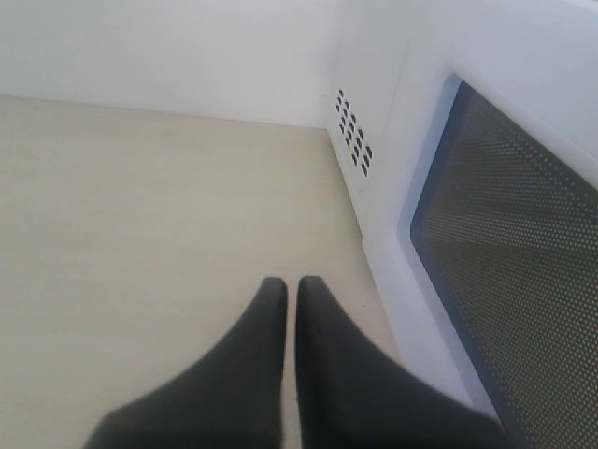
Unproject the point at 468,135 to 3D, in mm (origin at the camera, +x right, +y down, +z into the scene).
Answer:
(104, -42, 280)

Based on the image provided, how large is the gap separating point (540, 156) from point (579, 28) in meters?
0.056

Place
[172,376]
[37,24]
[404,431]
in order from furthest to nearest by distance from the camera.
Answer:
[37,24]
[172,376]
[404,431]

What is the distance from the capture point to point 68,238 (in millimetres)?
417

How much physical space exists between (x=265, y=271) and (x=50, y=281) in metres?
0.174

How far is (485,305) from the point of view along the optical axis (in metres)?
0.260

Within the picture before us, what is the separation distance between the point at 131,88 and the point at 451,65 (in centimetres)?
46.8

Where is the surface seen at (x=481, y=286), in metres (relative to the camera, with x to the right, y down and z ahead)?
(0.106, 0.047, 0.265)

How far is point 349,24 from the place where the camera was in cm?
54.2

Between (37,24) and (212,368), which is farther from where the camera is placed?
(37,24)

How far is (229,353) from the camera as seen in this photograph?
3.04 inches

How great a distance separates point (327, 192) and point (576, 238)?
0.358 m

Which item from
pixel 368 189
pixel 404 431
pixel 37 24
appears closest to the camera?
pixel 404 431

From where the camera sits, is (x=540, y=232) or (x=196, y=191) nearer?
(x=540, y=232)

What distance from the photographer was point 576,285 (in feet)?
0.646

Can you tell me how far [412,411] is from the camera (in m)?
0.059

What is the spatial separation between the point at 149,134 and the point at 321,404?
0.593m

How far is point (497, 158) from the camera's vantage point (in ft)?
0.822

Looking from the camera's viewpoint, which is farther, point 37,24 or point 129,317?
point 37,24

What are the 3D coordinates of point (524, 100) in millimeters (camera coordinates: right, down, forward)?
(104, -47, 213)

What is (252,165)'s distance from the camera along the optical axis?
57.7cm

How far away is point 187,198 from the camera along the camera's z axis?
1.621 ft

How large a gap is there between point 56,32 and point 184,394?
2.057 ft
